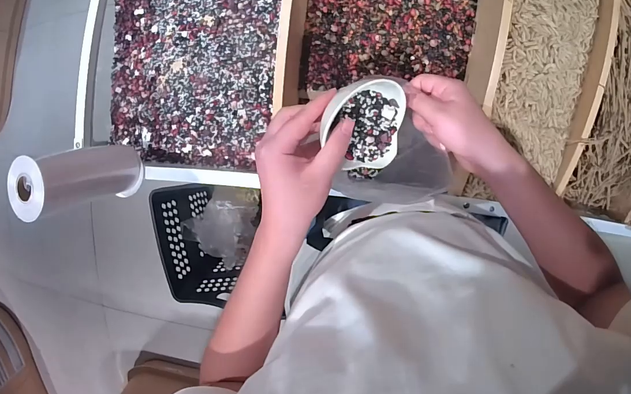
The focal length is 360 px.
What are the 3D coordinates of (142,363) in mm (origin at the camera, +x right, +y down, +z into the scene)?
(-1008, 927, 1690)

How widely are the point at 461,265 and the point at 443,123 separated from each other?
150 mm

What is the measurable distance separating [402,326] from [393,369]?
42 millimetres

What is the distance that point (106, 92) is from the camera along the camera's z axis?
0.65 metres

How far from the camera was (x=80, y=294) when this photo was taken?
5.166 ft

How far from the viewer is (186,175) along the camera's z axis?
59.7cm

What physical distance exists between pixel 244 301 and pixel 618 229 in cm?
74.4

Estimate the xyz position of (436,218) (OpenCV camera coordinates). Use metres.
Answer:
(0.127, 0.021, 0.358)

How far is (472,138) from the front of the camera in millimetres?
341

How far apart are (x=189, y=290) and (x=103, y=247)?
75.8 centimetres

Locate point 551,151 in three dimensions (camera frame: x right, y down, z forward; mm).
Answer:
(413, -90, 521)

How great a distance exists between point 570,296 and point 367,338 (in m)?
0.26

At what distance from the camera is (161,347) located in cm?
157.1

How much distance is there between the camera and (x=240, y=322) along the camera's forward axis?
37.4 centimetres

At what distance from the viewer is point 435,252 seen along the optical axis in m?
0.32

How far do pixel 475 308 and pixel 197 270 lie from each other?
1.05 meters

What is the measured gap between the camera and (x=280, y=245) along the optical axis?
35.2 cm

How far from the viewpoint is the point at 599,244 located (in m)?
0.31
